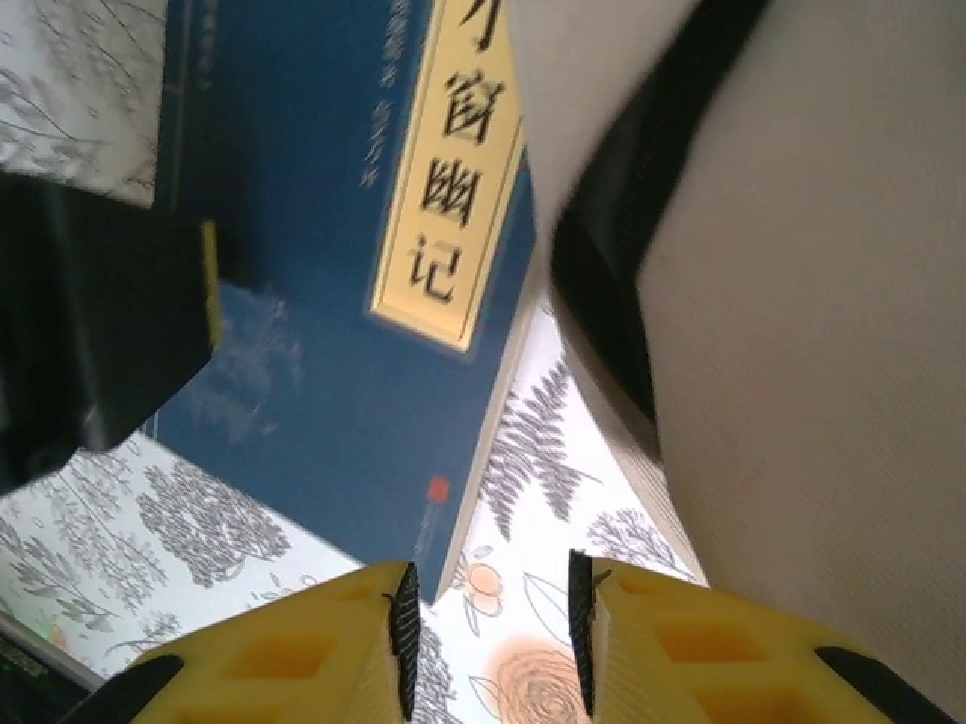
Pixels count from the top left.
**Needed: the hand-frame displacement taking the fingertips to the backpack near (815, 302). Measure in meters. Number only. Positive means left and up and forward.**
-0.046, +0.044, +0.010

